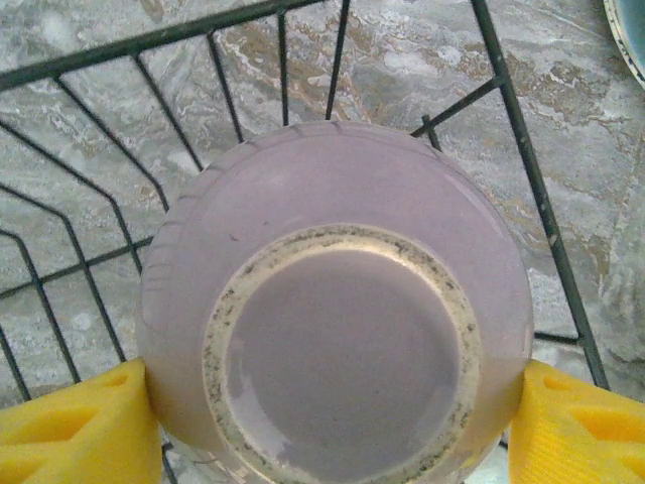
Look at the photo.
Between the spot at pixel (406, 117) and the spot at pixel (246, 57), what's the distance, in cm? 11.1 centimeters
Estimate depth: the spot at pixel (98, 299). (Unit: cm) 23.1 centimeters
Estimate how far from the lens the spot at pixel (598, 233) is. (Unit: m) 0.292 meters
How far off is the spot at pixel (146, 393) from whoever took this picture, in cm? 8.3 centimeters
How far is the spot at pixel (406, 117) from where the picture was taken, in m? 0.267 meters
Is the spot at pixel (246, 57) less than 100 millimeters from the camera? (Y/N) N
